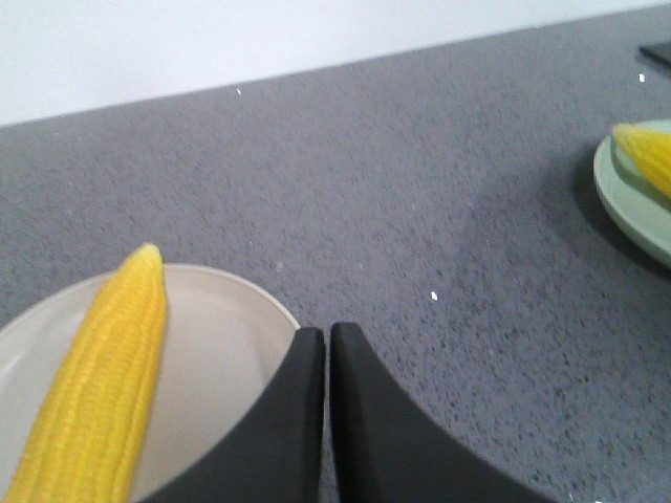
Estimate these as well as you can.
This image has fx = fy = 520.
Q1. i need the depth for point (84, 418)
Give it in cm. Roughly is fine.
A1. 24 cm

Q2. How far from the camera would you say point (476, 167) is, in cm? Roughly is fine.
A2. 41 cm

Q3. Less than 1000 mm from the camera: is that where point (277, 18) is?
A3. yes

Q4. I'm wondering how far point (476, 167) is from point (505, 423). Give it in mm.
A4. 218 mm

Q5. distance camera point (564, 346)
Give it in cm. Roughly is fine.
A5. 29 cm

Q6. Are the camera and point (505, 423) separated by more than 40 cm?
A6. no

